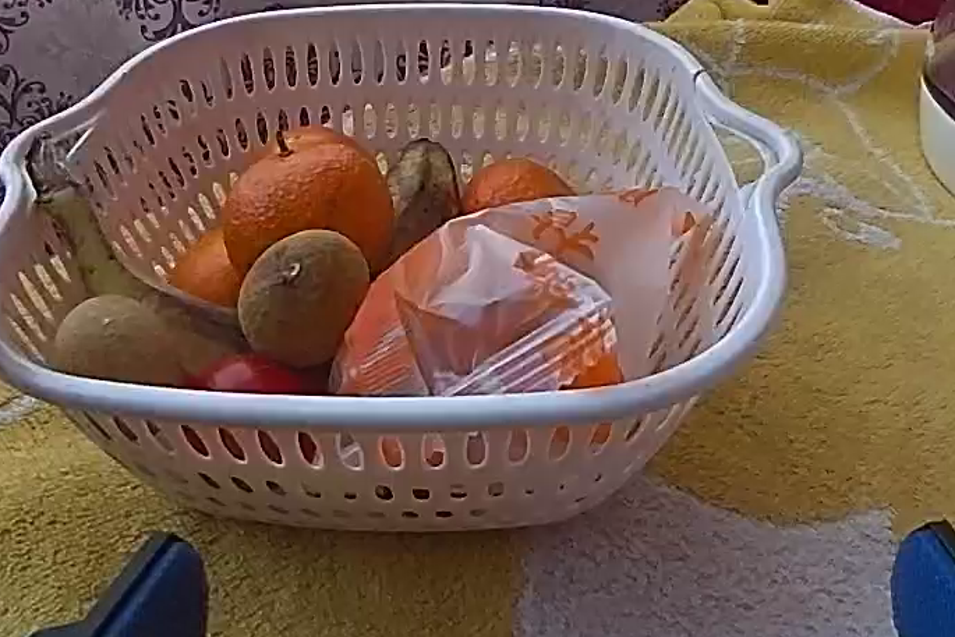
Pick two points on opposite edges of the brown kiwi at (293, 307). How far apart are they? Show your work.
True size ≈ 2.8 cm
Opposite edges: (268, 357), (332, 232)
Size in pixels = √((332 − 268)² + (357 − 232)²) = 140 px
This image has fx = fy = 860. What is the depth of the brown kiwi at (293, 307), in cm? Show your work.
Distance = focal length × true size / size in pixels = 860 × 2.8 / 140 = 17.2 cm
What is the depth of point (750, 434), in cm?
22.5
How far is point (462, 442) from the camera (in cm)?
13.7
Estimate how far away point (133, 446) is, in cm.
13.9
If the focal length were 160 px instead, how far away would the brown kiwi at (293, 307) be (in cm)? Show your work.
Distance = focal length × true size / size in pixels = 160 × 2.8 / 140 = 3.2 cm
